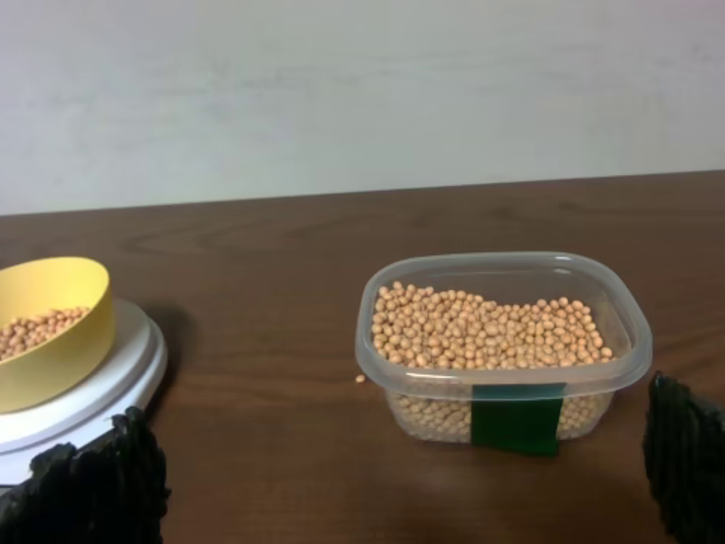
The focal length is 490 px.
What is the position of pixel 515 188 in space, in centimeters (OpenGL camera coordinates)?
(18.8, 10.3, -59.1)

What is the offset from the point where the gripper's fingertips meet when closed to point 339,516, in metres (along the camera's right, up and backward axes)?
(-0.017, -0.097, -0.170)

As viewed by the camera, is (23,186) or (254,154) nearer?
(254,154)

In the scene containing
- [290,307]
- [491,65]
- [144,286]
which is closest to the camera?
[290,307]

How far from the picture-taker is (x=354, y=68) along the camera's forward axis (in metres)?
0.546

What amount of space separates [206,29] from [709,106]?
1.861ft

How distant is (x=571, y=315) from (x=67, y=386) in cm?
32.3

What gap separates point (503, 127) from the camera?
1.847ft

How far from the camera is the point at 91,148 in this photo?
625 millimetres

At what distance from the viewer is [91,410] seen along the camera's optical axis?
0.311m

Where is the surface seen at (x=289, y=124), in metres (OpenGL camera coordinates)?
(-0.086, 0.175, -0.587)

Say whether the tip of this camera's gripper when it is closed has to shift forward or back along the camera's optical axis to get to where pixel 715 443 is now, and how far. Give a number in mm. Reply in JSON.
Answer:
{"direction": "back", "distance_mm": 22}

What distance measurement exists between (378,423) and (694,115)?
1.671ft

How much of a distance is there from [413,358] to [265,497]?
4.56 inches

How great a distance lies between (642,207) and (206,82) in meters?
0.509

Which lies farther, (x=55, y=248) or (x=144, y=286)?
(x=55, y=248)

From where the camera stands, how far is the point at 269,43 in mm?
541

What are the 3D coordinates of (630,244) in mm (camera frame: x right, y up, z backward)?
(259, 27, -459)

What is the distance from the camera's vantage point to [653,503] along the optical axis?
24.9 cm

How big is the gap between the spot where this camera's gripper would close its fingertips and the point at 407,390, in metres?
0.161

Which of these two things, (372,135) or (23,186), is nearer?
(372,135)

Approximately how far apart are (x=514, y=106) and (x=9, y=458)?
0.546m

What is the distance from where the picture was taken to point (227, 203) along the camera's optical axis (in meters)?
0.641

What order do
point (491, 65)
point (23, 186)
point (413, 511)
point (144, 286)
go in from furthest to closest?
1. point (23, 186)
2. point (491, 65)
3. point (144, 286)
4. point (413, 511)

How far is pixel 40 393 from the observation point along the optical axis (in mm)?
301

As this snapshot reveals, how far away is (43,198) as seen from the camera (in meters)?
0.670

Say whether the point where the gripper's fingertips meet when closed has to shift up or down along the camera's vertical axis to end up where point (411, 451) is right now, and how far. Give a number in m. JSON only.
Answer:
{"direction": "down", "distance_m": 0.074}
